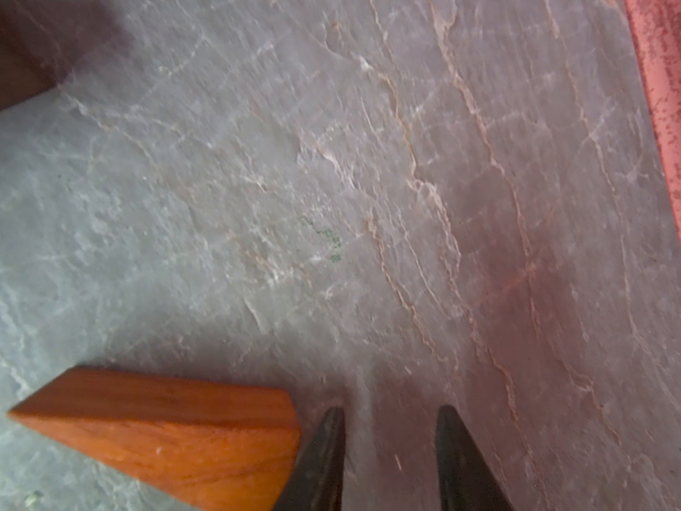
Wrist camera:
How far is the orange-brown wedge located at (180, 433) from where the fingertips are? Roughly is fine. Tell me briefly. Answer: 0.05 m in a straight line.
